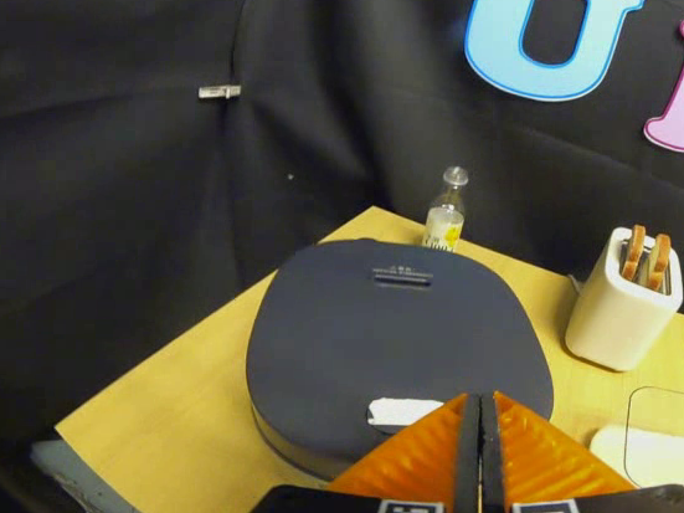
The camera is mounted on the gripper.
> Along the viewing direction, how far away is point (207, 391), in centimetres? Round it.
Maybe 42 centimetres.
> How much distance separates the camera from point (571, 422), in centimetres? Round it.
Close to 40 centimetres.
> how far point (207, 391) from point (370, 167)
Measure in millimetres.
Somewhere around 580 millimetres.
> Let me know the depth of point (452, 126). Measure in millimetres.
Around 679 millimetres.
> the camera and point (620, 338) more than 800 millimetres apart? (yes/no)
no
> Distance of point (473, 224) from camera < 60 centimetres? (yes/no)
no
